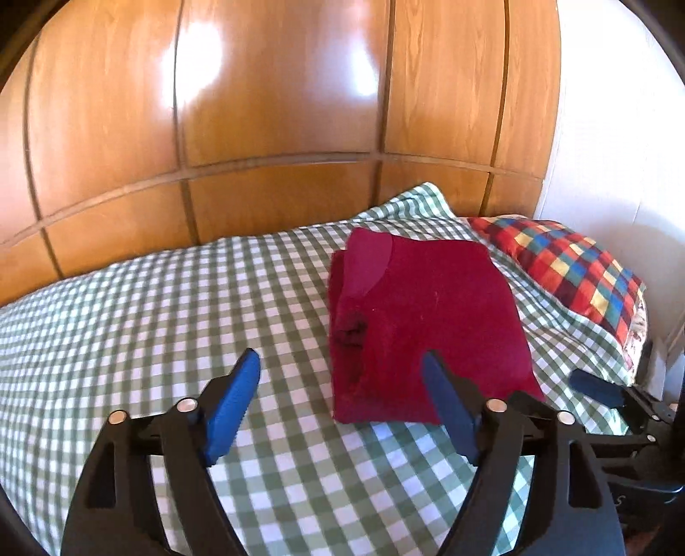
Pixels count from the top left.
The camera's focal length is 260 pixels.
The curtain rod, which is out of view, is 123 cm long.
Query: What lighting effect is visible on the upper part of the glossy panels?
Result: Bright reflected glare
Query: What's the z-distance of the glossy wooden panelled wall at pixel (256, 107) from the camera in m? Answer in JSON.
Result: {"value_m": 0.374}
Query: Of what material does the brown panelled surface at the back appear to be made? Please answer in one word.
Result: Wood
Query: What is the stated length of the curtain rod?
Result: 123 cm
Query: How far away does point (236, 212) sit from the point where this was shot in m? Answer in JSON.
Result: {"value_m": 0.477}
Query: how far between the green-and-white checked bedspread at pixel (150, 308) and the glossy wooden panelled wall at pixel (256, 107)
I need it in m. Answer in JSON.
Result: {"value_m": 0.377}
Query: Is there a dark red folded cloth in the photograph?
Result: Yes, there is.
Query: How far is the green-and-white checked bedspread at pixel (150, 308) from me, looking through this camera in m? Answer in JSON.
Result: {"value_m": 0.303}
